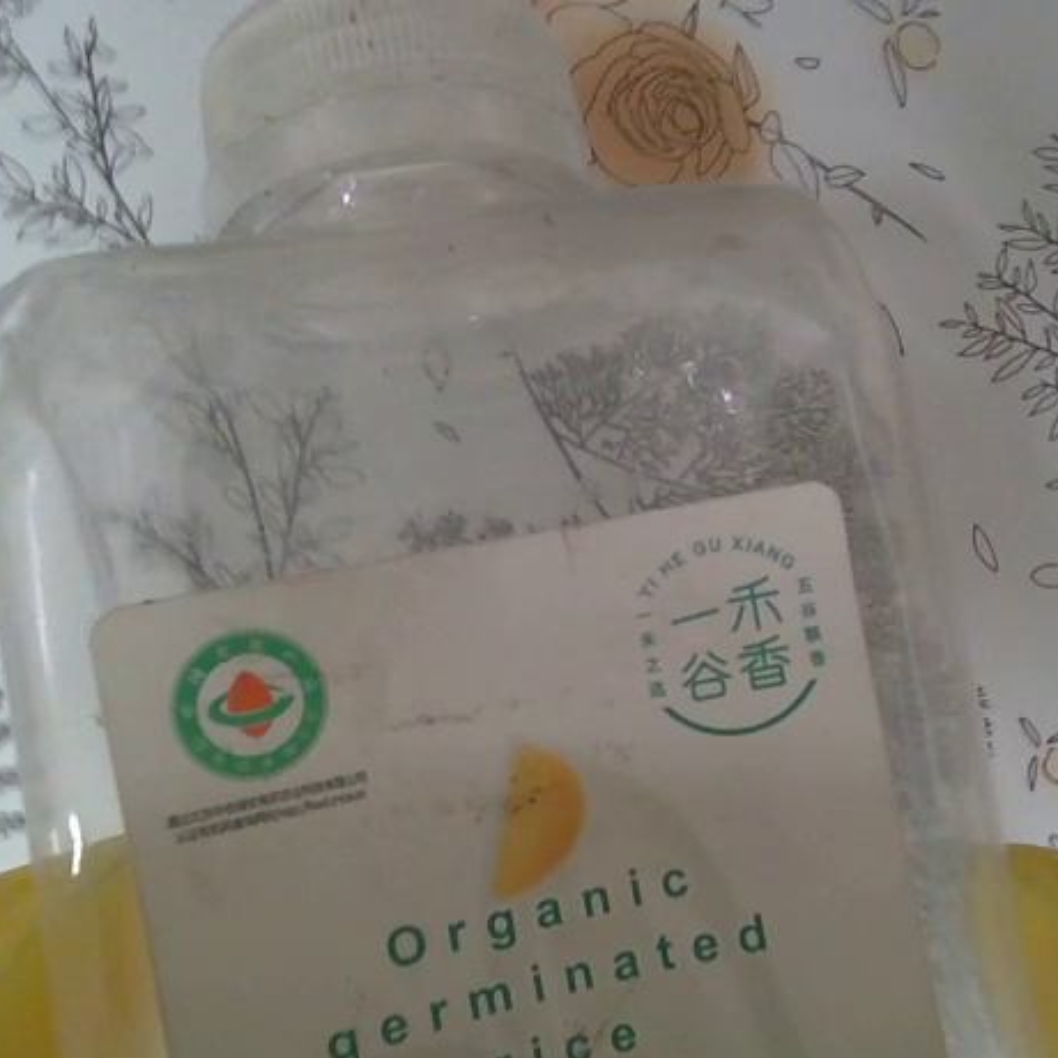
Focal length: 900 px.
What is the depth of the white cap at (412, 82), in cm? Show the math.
Physical size ≈ 5.3 cm
Opposite edges: (203, 120), (565, 56)
Size in the image = √((565 − 203)² + (120 − 56)²) = 368 px
Depth = focal length × physical size / size in the image = 900 × 5.3 / 368 = 13.0 cm
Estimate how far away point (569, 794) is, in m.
0.074
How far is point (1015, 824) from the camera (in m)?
0.136
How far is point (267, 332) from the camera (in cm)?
12.3
